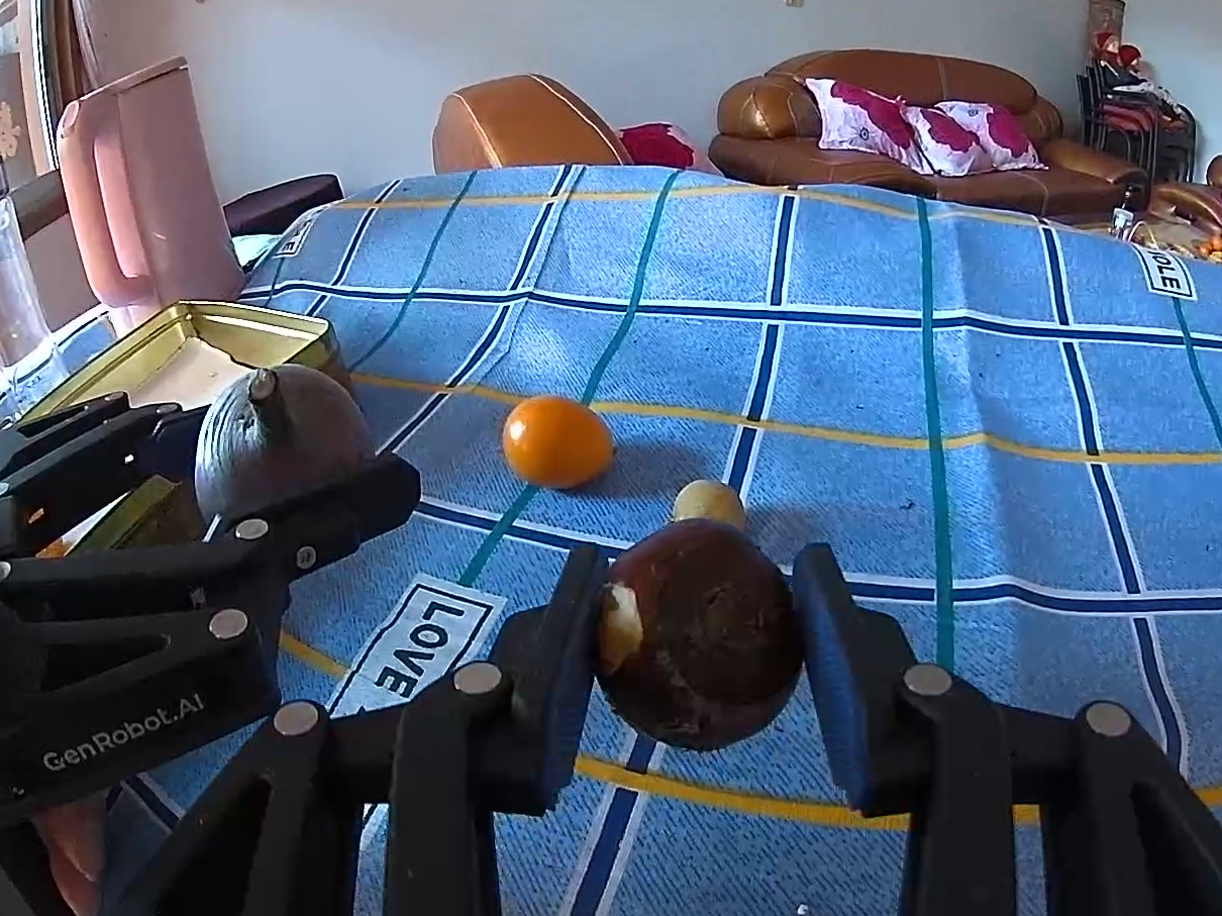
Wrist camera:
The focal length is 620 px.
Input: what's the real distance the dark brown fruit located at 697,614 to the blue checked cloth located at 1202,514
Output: My estimate is 0.230 m.
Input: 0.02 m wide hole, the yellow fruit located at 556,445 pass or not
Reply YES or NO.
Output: NO
